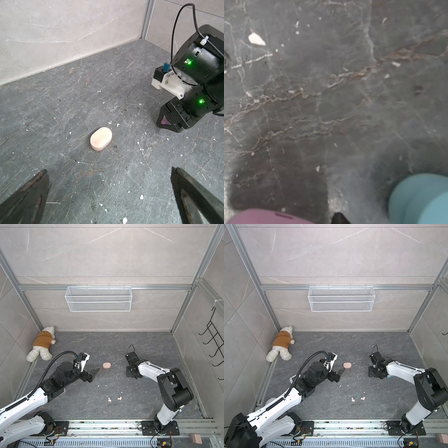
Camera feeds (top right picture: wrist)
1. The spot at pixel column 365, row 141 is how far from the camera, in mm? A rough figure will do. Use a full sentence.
The spot at pixel column 365, row 141 has a depth from the camera of 111 mm.
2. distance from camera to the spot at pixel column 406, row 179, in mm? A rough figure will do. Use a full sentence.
From the viewpoint of this photo, the spot at pixel column 406, row 179 is 114 mm away.
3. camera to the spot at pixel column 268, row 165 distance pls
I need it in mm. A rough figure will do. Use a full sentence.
In this image, the depth of the spot at pixel column 268, row 165 is roughly 96 mm.
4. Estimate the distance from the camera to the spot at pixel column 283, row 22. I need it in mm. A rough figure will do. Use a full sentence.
The spot at pixel column 283, row 22 has a depth from the camera of 93 mm.
